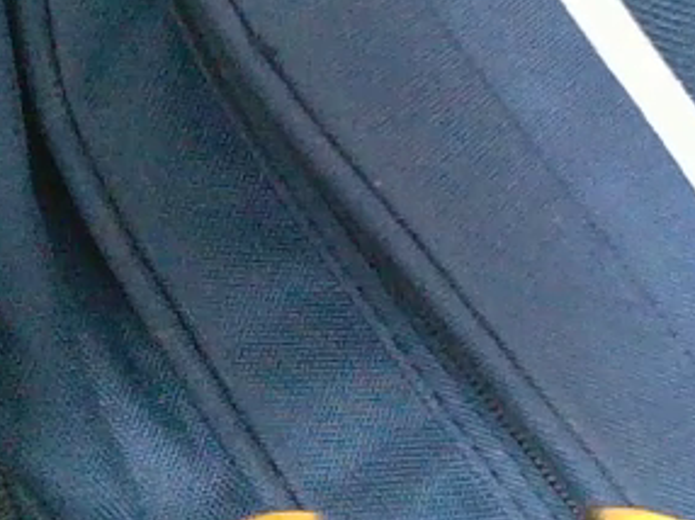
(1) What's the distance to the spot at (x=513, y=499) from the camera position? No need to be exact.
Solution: 15 cm, roughly.
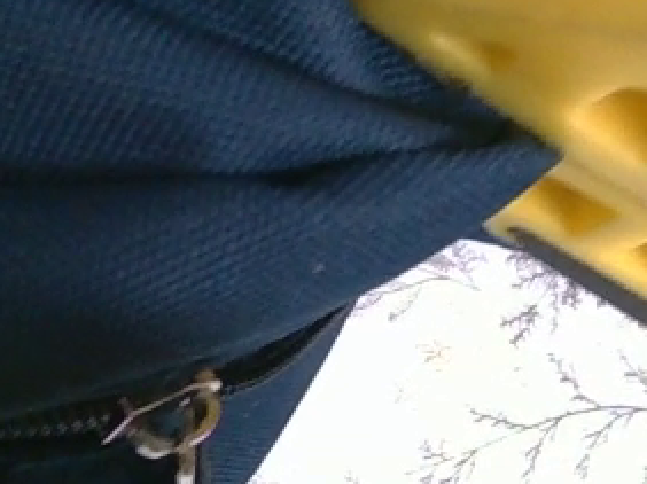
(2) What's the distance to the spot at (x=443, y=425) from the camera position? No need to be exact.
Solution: 28 cm, roughly.
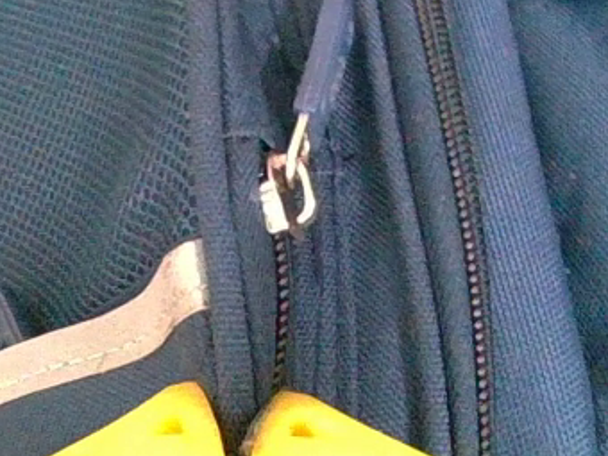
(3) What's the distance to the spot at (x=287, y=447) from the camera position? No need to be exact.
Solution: 8 cm, roughly.
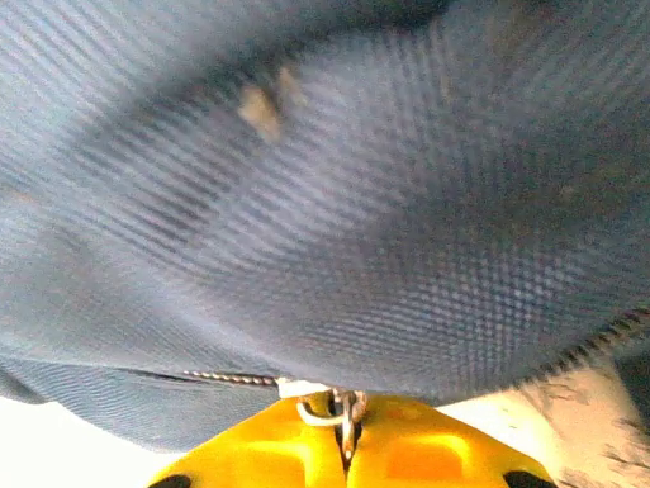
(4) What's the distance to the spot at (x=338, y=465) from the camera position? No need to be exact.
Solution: 7 cm, roughly.
